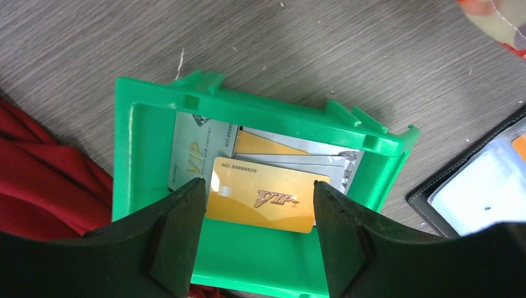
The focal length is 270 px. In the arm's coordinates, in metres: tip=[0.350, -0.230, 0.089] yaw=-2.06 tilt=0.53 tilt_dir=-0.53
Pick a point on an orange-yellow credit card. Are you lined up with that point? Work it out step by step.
Orange-yellow credit card: pixel (260, 195)
Going straight down, the gripper lands at: (257, 155)
Error right in the picture ≈ 0.001 m
Error up in the picture ≈ -0.034 m
Picture right, in the arm's axes = (cos(yaw), sin(yaw)) = (cos(-2.06), sin(-2.06)) = (-0.470, -0.883)
Picture up, in the arm's axes = (-sin(yaw), cos(yaw)) = (0.883, -0.470)
Move = error right · picture right + error up · picture up = 0.001 · (-0.470, -0.883) + (-0.034) · (0.883, -0.470) = (-0.030, 0.015) m
Target = tip + move = (0.350, -0.230) + (-0.030, 0.015) = (0.320, -0.215) m
Length of the move = √((-0.030)² + 0.015²) = 0.034 m
Lined up (within 0.02 m)? 0.034 ≥ 0.02, so no
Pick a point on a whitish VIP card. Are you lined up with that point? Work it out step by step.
Whitish VIP card: pixel (203, 135)
Going straight down, the gripper lands at: (257, 155)
Error right in the picture ≈ -0.037 m
Error up in the picture ≈ 0.014 m
Picture right, in the arm's axes = (cos(yaw), sin(yaw)) = (cos(-2.06), sin(-2.06)) = (-0.470, -0.883)
Picture up, in the arm's axes = (-sin(yaw), cos(yaw)) = (0.883, -0.470)
Move = error right · picture right + error up · picture up = -0.037 · (-0.470, -0.883) + 0.014 · (0.883, -0.470) = (0.030, 0.026) m
Target = tip + move = (0.350, -0.230) + (0.030, 0.026) = (0.380, -0.204) m
Length of the move = √(0.030² + 0.026²) = 0.040 m
Lined up (within 0.02 m)? 0.040 ≥ 0.02, so no
